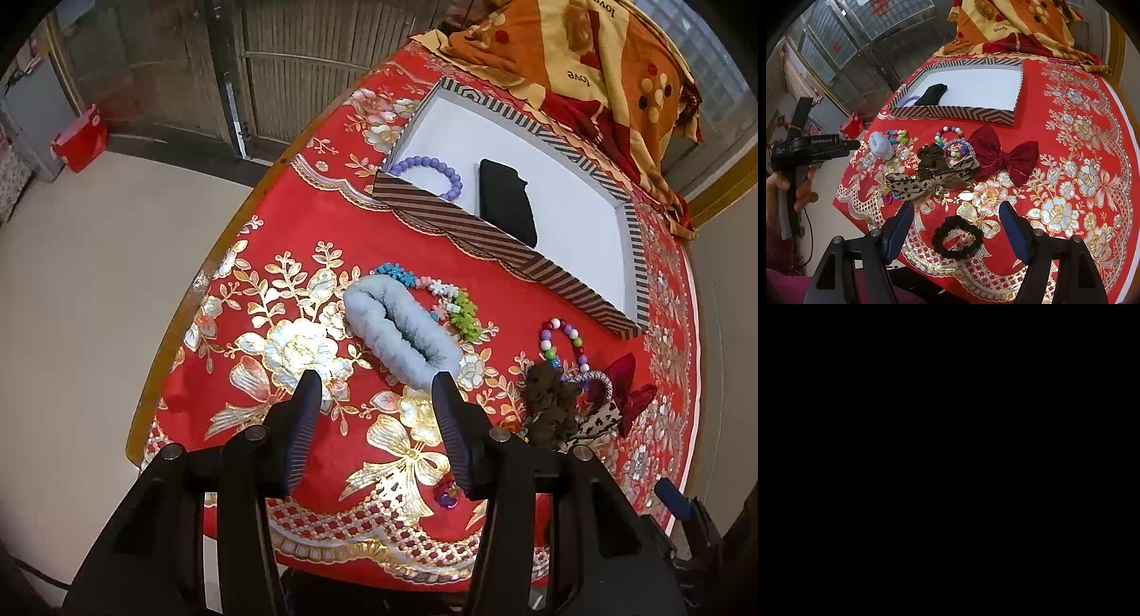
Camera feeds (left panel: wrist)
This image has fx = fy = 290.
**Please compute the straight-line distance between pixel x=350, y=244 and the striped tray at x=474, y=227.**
0.101 m

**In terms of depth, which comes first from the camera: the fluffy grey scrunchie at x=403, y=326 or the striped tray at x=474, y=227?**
the fluffy grey scrunchie

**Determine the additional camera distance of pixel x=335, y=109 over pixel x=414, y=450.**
0.068 m

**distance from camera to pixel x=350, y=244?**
0.225 m

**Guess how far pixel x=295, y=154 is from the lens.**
0.229 m

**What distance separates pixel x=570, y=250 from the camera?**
0.266 m

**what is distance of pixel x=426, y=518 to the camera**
0.173 m

